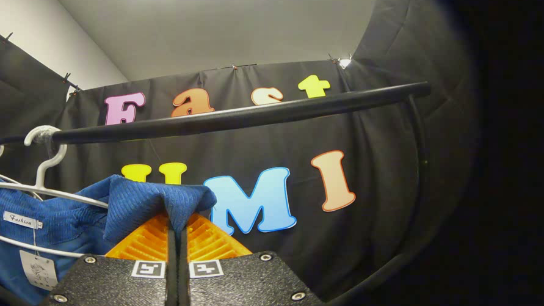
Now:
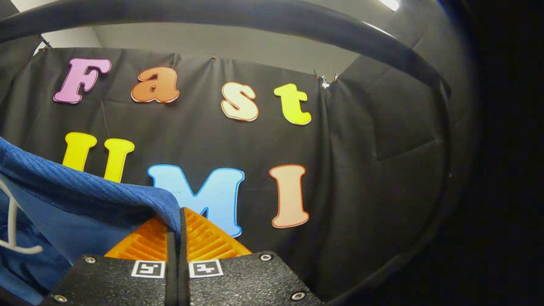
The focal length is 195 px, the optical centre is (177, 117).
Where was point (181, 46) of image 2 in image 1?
[202, 63]
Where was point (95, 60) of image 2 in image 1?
[128, 95]
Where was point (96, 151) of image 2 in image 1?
[153, 177]
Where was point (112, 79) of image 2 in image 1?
[150, 109]
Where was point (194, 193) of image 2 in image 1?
[248, 196]
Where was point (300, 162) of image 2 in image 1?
[336, 147]
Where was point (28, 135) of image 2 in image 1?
[86, 176]
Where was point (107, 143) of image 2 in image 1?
[161, 168]
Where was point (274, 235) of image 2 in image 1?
[326, 219]
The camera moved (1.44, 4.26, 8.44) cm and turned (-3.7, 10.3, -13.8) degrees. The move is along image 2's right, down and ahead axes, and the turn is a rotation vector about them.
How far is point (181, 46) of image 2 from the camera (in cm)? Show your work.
Match in image 1: (202, 63)
Lens distortion: too large to triangulate
Depth by eye ~ 230.7 cm
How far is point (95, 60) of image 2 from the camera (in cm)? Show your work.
Match in image 1: (128, 95)
Lens distortion: too large to triangulate
Depth by eye ~ 94.9 cm
